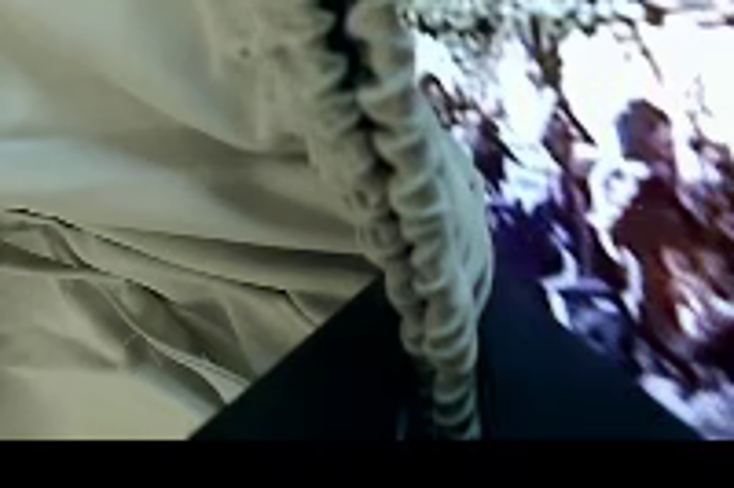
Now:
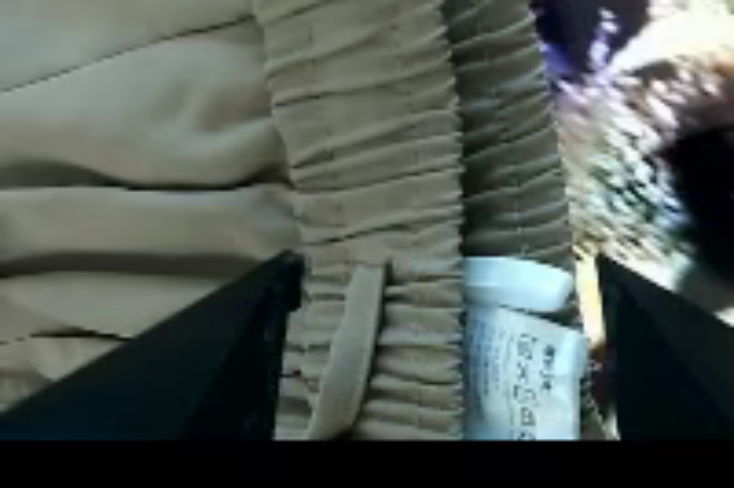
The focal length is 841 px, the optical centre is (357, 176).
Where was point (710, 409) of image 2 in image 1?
on the gripper
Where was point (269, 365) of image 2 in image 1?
on the gripper
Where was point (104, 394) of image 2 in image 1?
on the gripper
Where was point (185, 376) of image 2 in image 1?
on the gripper
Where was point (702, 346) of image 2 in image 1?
on the gripper
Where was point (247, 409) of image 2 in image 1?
on the gripper
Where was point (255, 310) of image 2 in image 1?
on the gripper
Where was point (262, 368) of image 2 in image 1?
on the gripper
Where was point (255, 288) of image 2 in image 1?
on the gripper
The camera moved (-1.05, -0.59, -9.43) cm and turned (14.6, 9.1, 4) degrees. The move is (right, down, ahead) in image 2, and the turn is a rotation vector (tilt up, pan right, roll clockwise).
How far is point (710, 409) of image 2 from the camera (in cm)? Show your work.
In image 1: it moves with the camera, so can't triangulate
Estimated depth: about 11.5 cm
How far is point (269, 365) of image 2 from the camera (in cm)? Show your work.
In image 1: it moves with the camera, so can't triangulate
Estimated depth: about 15.6 cm
